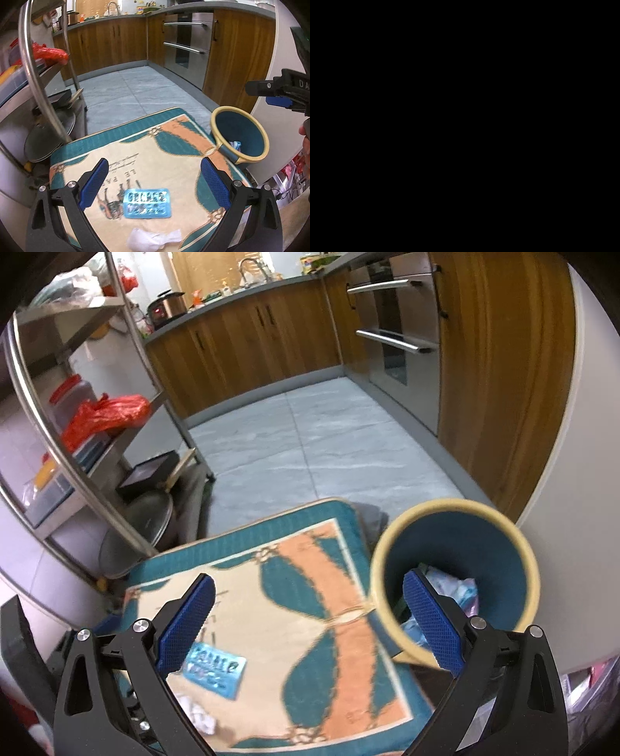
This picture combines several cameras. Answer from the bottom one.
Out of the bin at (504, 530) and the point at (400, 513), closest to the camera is the bin at (504, 530).
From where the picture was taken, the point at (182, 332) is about 39.9 inches away.
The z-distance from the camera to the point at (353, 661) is 9.7 inches.
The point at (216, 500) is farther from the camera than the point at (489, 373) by 21.9 inches.
